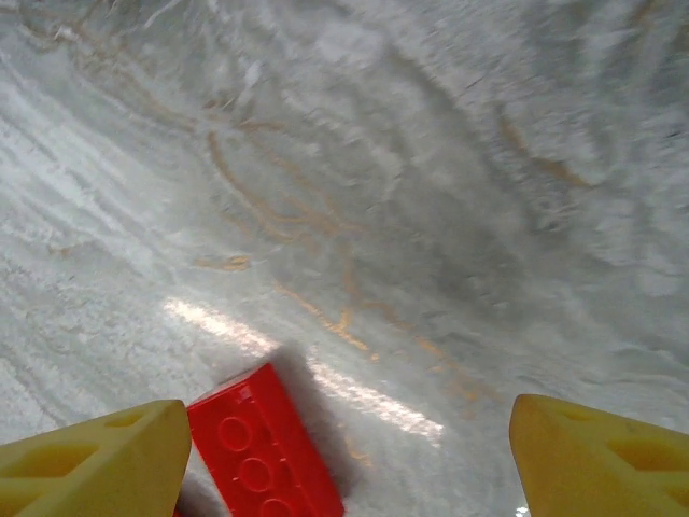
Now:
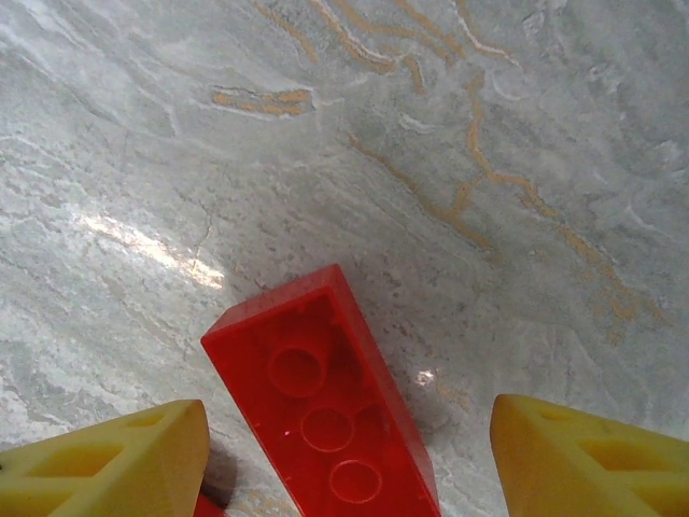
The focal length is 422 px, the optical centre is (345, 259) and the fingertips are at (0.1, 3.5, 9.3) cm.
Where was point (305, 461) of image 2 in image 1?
[243, 499]
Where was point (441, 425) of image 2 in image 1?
[355, 481]
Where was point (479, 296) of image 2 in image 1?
[366, 385]
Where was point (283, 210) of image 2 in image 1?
[239, 327]
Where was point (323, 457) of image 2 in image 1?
[255, 496]
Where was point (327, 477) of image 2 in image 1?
[259, 511]
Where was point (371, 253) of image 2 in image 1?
[294, 353]
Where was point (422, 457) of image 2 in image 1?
[332, 502]
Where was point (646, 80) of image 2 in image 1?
[449, 239]
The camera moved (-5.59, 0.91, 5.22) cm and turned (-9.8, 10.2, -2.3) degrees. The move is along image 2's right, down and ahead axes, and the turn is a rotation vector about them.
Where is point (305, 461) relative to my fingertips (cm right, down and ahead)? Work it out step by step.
Match in image 1: (243, 499)
Lens distortion: small
Corrected for the turn = (243, 499) rotated by (9.8, -10.2, 2.3) degrees = (162, 417)
Disparity in x = 162 - 305 = -143 px
Pixels from centre = 162 - 345 = -183 px
Depth = (focal length × move right - pixels from centre × move ahead) / disparity = (422 × (-5.59) - (-183) × 5.22) / (-143) = (-2358.98 - (-955.26)) / (-143) = -1403.72 / (-143) = 9.8 cm
Right of the camera = (x - centre x) × depth / focal length = (305 - 345) × 9.8 / 422 = -0.9 cm
Down from the camera = (y - centre y) × depth / focal length = (461 - 259) × 9.8 / 422 = 4.7 cm
From the fingertips = (right, down, depth) - fingertips = (-0.9, 4.7, 9.8) - (0.1, 3.5, 9.3) = (-1.0, 1.2, 0.5) cm
Would the fingertips close on that exact spot? maybe
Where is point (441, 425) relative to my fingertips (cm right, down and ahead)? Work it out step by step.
Match in image 1: (355, 481)
Lens distortion: small
Corrected for the turn = (355, 481) rotated by (9.8, -10.2, 2.3) degrees = (274, 397)
Disparity in x = 274 - 441 = -167 px
Pixels from centre = 274 - 345 = -71 px
Depth = (focal length × move right - pixels from centre × move ahead) / disparity = (422 × (-5.59) - (-71) × 5.22) / (-167) = (-2358.98 - (-370.62)) / (-167) = -1988.36 / (-167) = 11.9 cm
Right of the camera = (x - centre x) × depth / focal length = (441 - 345) × 11.9 / 422 = 2.7 cm
Down from the camera = (y - centre y) × depth / focal length = (425 - 259) × 11.9 / 422 = 4.7 cm
From the fingertips = (right, down, depth) - fingertips = (2.7, 4.7, 11.9) - (0.1, 3.5, 9.3) = (2.6, 1.2, 2.6) cm
Would the fingertips close on that exact spot? no
